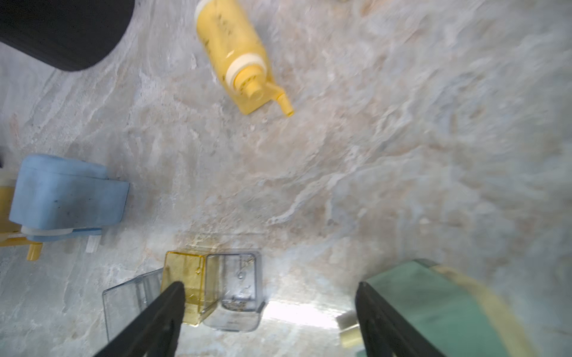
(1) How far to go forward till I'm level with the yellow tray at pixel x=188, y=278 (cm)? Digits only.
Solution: 7.3
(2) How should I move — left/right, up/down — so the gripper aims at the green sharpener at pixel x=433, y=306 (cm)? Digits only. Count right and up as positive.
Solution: (+9.1, -2.4)
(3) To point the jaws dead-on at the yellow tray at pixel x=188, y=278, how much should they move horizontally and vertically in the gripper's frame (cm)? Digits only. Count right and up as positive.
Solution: (-8.5, -8.2)
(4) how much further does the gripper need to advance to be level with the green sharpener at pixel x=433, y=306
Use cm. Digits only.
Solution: 1.0
